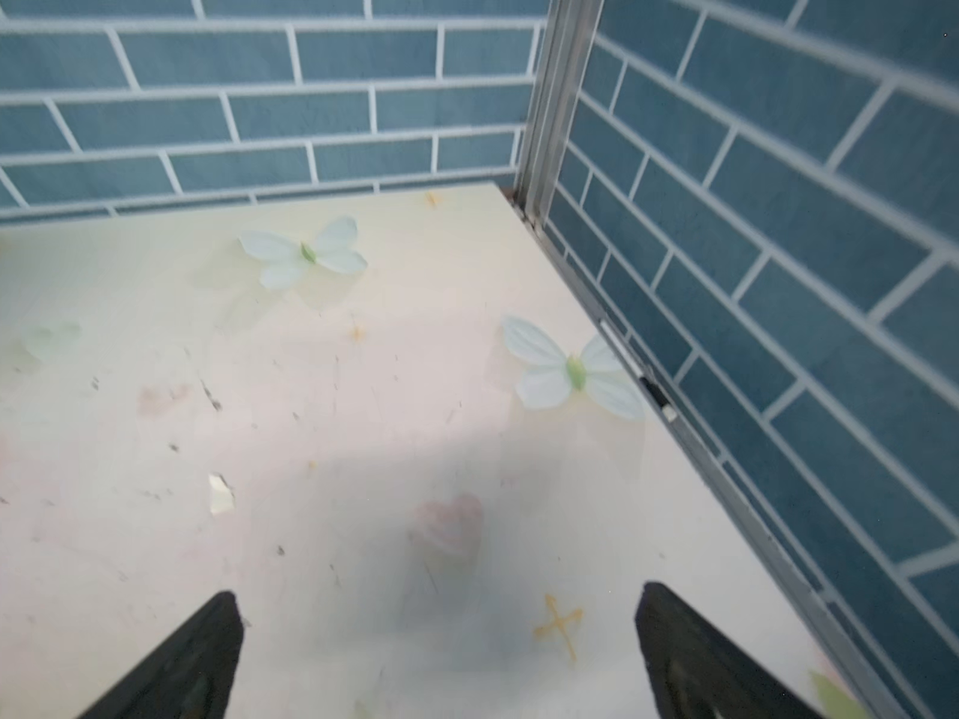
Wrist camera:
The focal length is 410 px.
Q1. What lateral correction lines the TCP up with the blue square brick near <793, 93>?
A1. 20.3cm to the right

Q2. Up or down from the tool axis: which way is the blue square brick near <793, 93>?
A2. up

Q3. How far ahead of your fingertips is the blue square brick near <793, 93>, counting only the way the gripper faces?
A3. 20.6cm

